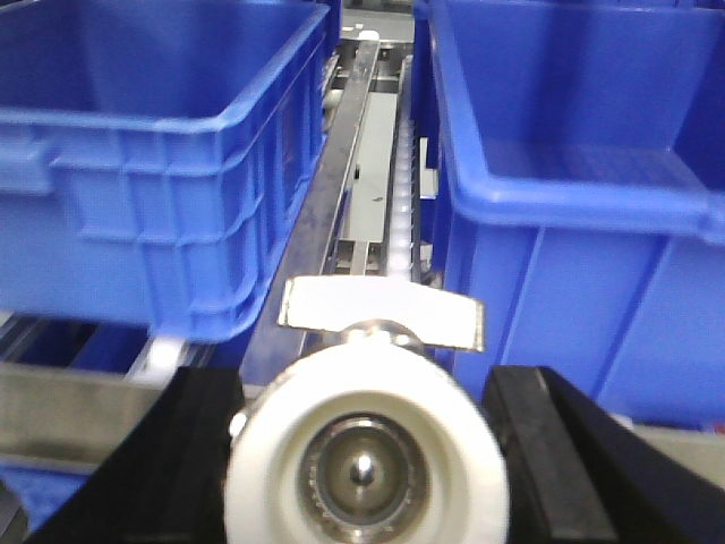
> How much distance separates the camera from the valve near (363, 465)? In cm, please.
Looks like 9.7 centimetres.
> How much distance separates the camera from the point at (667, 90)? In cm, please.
Looks like 65.3 centimetres.
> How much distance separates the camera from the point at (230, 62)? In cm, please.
Looks like 65.9 centimetres.
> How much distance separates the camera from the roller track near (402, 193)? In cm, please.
Looks like 63.3 centimetres.
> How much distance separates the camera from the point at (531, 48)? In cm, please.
Looks like 65.8 centimetres.
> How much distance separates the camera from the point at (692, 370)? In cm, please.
Looks like 34.7 centimetres.
